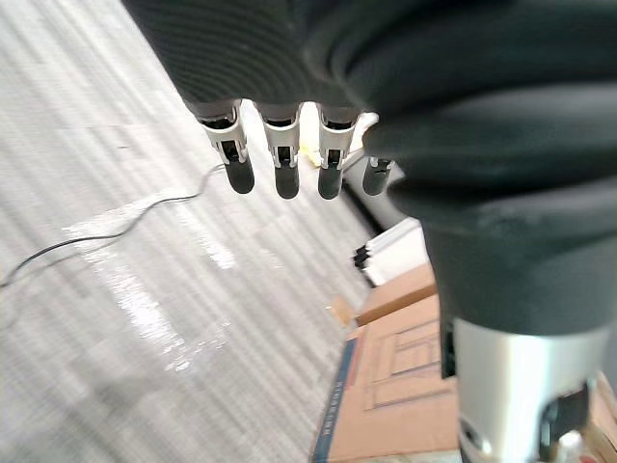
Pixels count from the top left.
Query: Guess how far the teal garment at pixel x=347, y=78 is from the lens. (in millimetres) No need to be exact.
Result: teal garment not found
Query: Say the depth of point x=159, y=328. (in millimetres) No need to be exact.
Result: 623
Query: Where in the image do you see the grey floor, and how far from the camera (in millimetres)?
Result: x=115, y=250, 640 millimetres
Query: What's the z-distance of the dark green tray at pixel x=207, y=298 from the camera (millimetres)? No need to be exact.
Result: not in this picture
